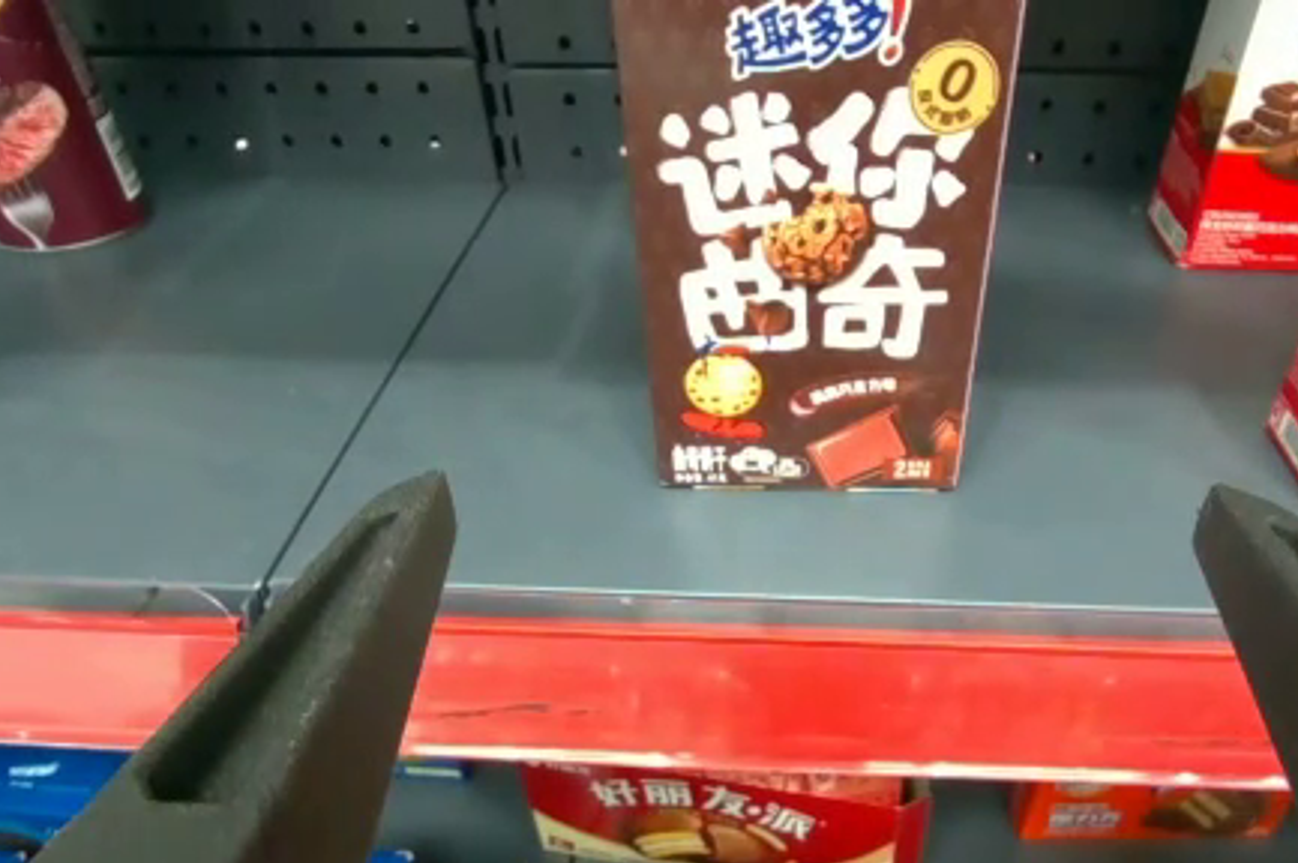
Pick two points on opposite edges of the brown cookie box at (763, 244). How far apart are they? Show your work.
True span ~ 7.8 cm
Edges: (640, 244), (987, 244)
Span in pixels = 987 - 640 = 347 px
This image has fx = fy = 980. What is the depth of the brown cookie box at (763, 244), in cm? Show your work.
Depth = focal length * true span / span in pixels = 980 * 7.8 / 347 = 22.0 cm
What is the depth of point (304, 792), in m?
0.08
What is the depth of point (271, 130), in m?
0.45
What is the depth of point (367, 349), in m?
0.35
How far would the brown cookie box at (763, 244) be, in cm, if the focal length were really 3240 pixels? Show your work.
Depth = focal length * true span / span in pixels = 3240 * 7.8 / 347 = 72.8 cm
